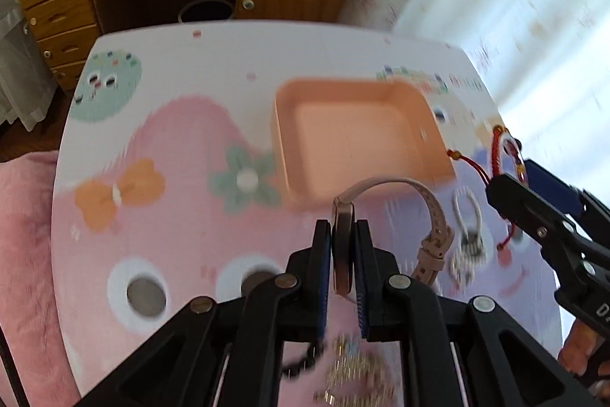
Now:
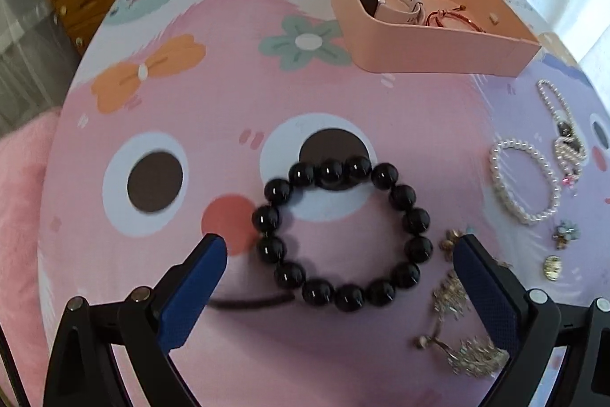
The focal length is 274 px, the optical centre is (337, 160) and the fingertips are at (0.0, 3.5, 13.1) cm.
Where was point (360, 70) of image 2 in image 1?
[287, 212]
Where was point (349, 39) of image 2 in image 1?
[280, 179]
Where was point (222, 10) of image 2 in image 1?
[175, 129]
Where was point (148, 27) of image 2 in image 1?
[112, 136]
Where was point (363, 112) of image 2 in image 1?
[285, 253]
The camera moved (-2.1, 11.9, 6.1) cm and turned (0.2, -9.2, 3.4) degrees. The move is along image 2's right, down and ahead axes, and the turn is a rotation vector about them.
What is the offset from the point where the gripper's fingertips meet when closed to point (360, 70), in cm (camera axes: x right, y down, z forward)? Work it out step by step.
In image 1: (287, 212)
Lens distortion: small
Corrected for the turn = (287, 212) rotated by (-0.2, 9.2, -3.4) degrees = (335, 214)
Shift in y = 214 - 70 = 144 px
Pixels from centre = 214 - 160 = 54 px
Depth = (focal length * move down - pixels from centre * move ahead) / shift = (274 * 11.9 - 54 * 6.1) / 144 = (3260.6 - 329.4) / 144 = 2931.2 / 144 = 20.4 cm
Right of the camera ~ 1.8 cm
Down from the camera ~ -6.9 cm
From the fingertips = (right, down, depth) - fingertips = (1.8, -6.9, 20.4) - (0.0, 3.5, 13.1) = (1.8, -10.4, 7.3) cm
Would closing now pinch that exact spot? no
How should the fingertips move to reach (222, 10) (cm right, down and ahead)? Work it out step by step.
In image 1: (175, 129)
Lens distortion: too large to triangulate
Depth ~ 21.4 cm
Right of the camera ~ -10.9 cm
Down from the camera ~ -14.2 cm
From the fingertips = (right, down, depth) - fingertips = (-10.9, -14.2, 21.4) - (0.0, 3.5, 13.1) = (-10.9, -17.7, 8.3) cm
Would closing now pinch that exact spot? no
